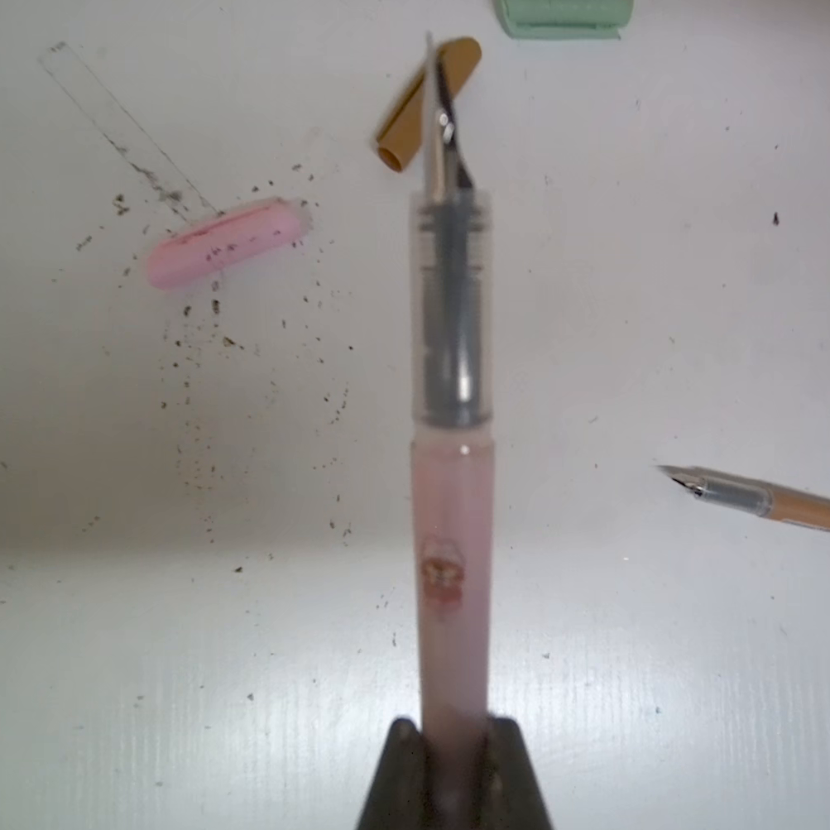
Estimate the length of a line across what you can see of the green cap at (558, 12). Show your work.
Physical span: about 5.8 cm
Edge pixels: (494, 12), (631, 12)
Span in the image = 631 - 494 = 137 px
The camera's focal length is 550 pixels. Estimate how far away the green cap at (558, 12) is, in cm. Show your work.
Distance from the camera = focal length * physical span / span in the image = 550 * 5.8 / 137 = 23.3 cm
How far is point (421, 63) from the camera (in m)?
0.229
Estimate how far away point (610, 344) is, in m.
0.234
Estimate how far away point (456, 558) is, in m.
0.078
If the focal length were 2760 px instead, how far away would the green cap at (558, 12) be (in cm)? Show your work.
Distance from the camera = focal length * physical span / span in the image = 2760 * 5.8 / 137 = 116.8 cm
